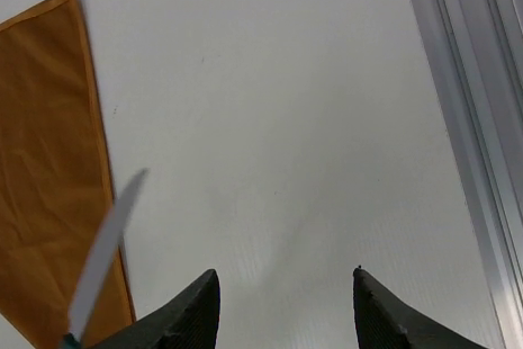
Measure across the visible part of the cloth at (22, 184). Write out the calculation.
Real size: about 34.3 cm
Edge pixels: (22, 12), (22, 332)
Apparent size = 332 - 12 = 320 px
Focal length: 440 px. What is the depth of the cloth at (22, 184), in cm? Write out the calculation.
Distance = focal length * real size / apparent size = 440 * 34.3 / 320 = 47.2 cm
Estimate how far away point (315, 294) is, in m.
0.36
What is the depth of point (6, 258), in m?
0.48
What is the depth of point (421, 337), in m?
0.09
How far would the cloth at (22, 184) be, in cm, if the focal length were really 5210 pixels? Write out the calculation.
Distance = focal length * real size / apparent size = 5210 * 34.3 / 320 = 558.4 cm
